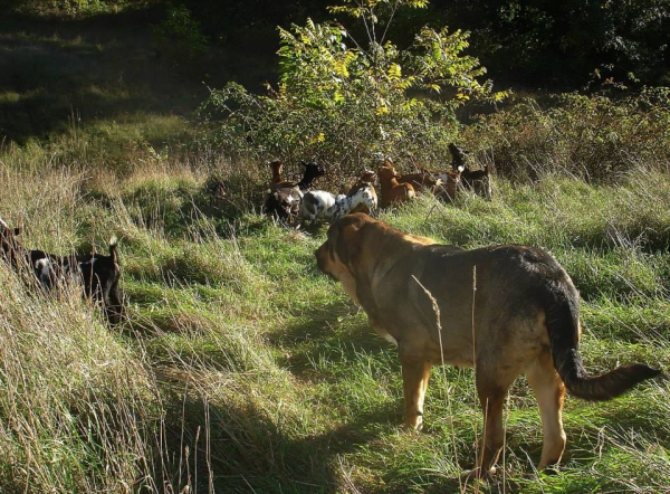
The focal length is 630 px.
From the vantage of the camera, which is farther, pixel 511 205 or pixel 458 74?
pixel 458 74

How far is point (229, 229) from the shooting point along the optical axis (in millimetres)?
10172

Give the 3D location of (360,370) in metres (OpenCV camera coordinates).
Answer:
(0.21, 1.01, 5.18)

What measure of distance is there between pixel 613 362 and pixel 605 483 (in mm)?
1706

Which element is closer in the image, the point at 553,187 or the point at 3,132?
the point at 553,187

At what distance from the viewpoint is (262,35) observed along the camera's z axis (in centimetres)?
3931

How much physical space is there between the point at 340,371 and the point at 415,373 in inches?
43.4

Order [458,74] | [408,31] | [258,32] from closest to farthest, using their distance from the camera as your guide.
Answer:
[458,74] → [408,31] → [258,32]

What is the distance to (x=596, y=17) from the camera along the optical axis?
28.7m

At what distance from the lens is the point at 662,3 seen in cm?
2883

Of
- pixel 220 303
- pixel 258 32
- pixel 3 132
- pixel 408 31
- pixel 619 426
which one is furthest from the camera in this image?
pixel 258 32

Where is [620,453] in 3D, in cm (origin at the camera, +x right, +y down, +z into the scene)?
(154, 111, 341)

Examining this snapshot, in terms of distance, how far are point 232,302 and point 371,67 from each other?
7.99 metres

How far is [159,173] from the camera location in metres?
14.9

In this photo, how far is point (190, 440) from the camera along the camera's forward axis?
12.9ft

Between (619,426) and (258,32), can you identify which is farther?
(258,32)

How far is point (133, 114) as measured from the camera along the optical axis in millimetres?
30641

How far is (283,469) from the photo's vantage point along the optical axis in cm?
383

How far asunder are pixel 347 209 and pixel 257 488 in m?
7.46

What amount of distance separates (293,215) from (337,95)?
2.49m

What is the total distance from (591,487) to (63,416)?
2944 millimetres

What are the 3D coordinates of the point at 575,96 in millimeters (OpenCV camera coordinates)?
(5351, -3340, 14039)

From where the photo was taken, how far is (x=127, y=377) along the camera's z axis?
13.3 feet
